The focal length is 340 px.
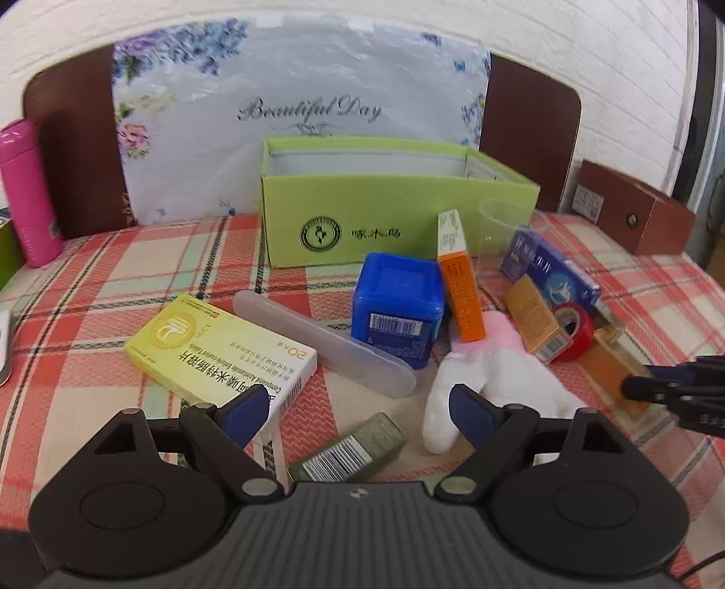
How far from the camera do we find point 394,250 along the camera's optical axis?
0.316 m

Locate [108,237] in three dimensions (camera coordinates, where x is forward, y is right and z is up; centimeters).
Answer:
(33.9, -31.8, 8.9)

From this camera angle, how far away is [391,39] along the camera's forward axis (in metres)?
0.312

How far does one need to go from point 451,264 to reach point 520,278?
0.124 metres

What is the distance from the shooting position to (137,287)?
0.264m

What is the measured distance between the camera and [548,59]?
0.368 meters

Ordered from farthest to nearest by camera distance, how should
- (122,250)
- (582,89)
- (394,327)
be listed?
(582,89) → (122,250) → (394,327)

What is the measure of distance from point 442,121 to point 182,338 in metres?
0.404

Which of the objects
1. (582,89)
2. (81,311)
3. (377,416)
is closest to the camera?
(377,416)

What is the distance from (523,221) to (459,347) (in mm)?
169

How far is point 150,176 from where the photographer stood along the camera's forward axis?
0.340 meters

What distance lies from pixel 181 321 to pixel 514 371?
0.219 meters

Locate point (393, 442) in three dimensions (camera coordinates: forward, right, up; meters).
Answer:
(0.160, 0.018, -0.068)

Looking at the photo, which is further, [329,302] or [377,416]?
[329,302]

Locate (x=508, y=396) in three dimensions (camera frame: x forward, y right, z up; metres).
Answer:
(0.169, 0.084, -0.050)

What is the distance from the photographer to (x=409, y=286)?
0.669 feet

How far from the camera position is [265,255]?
315mm

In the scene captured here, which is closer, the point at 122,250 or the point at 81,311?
the point at 81,311

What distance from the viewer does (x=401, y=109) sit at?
37.3cm

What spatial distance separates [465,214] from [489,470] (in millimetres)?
281

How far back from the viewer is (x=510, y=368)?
0.186 m

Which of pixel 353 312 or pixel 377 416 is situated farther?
pixel 353 312

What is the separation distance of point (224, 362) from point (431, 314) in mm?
126
